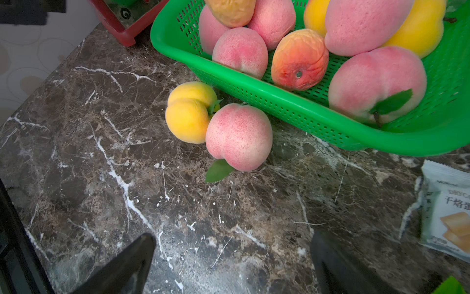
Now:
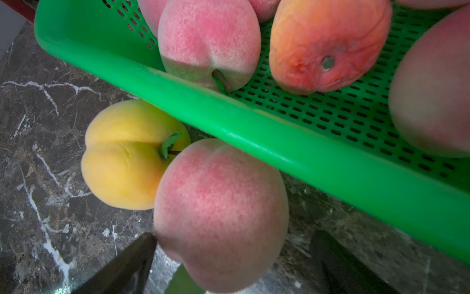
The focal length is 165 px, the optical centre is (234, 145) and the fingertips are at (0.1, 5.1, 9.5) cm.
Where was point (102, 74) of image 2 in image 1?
[191, 62]
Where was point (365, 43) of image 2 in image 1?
[314, 66]
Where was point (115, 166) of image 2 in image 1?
[190, 109]
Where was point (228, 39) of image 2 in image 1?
[251, 57]
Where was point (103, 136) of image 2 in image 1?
[183, 95]
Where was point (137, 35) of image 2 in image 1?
[193, 47]
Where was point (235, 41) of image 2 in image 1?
[255, 58]
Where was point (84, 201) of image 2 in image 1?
[141, 147]
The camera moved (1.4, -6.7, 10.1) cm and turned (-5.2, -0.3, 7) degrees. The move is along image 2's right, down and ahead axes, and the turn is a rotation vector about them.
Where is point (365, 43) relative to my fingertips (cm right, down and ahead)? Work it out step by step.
In image 1: (314, 66)
Lens distortion: small
With the camera's turn undone = (314, 66) rotated by (5.2, 0.3, -7) degrees = (308, 37)
Shift in x = 308 - 365 = -57 px
Pixels from centre = 308 - 234 = 74 px
Depth = (focal length * move right - pixels from centre * move ahead) / shift = (165 * 1.4 - 74 * 10.1) / (-57) = (231 - 747.4) / (-57) = -516.4 / (-57) = 9.1 cm
Right of the camera ~ 7.2 cm
Down from the camera ~ -5.3 cm
Offset = (right, down, depth) - fingertips = (7.2, -5.3, 9.1) - (0.1, 5.1, 9.5) = (7.1, -10.4, -0.4) cm
Would the fingertips close on that exact spot? no
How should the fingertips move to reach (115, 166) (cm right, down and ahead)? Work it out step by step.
In image 1: (190, 109)
Lens distortion: small
With the camera's turn undone = (190, 109) rotated by (5.2, 0.3, -7) degrees = (185, 99)
Shift in x = 185 - 115 = 70 px
Pixels from centre = 185 - 234 = -49 px
Depth = (focal length * move right - pixels from centre * move ahead) / shift = (165 * 1.4 - (-49) * 10.1) / 70 = (231 - (-494.9)) / 70 = 725.9 / 70 = 10.4 cm
Right of the camera = (x - centre x) * depth / focal length = (115 - 234) * 10.4 / 165 = -7.5 cm
Down from the camera = (y - centre y) * depth / focal length = (166 - 145) * 10.4 / 165 = 1.3 cm
Offset = (right, down, depth) - fingertips = (-7.5, 1.3, 10.4) - (0.1, 5.1, 9.5) = (-7.6, -3.8, 0.9) cm
Would the fingertips close on that exact spot? no
